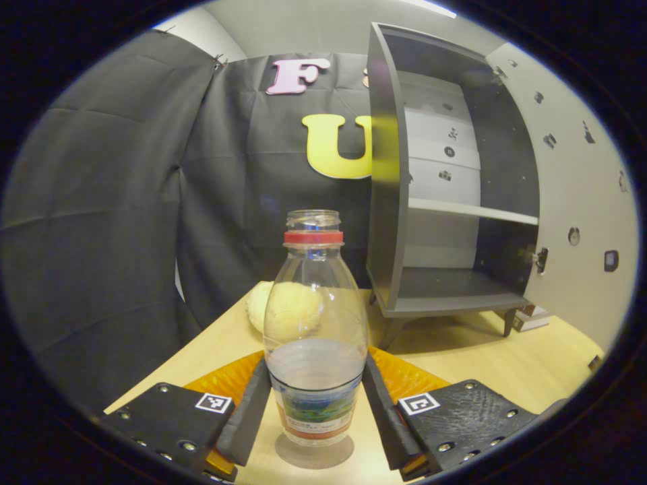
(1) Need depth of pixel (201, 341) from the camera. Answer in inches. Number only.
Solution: 16.1
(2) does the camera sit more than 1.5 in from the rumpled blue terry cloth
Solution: no rumpled blue terry cloth in view
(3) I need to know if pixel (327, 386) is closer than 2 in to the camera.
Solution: no
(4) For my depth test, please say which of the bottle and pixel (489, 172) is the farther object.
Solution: pixel (489, 172)
